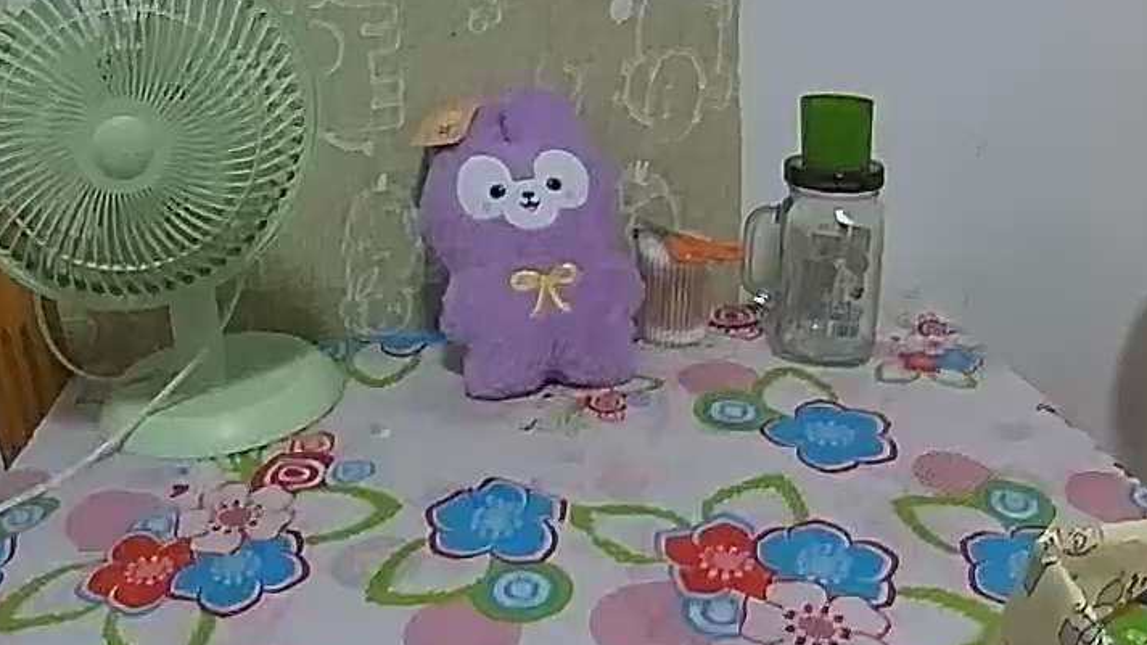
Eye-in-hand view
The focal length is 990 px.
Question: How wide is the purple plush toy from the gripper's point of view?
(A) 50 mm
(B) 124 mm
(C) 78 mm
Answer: (B) 124 mm

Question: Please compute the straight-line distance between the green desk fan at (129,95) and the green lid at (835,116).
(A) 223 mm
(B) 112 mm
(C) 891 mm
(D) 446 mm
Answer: (D) 446 mm

